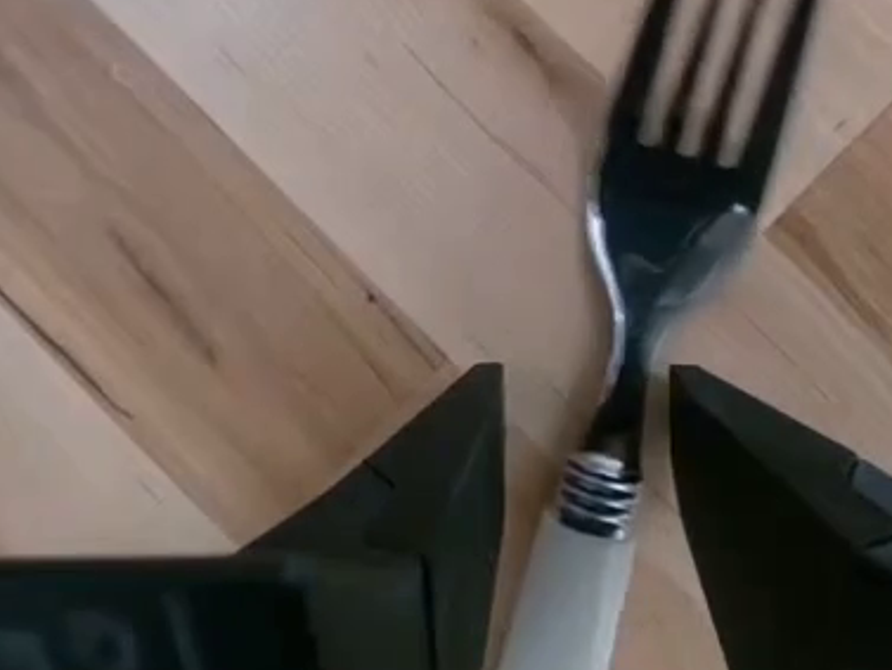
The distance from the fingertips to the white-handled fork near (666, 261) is 2 cm.
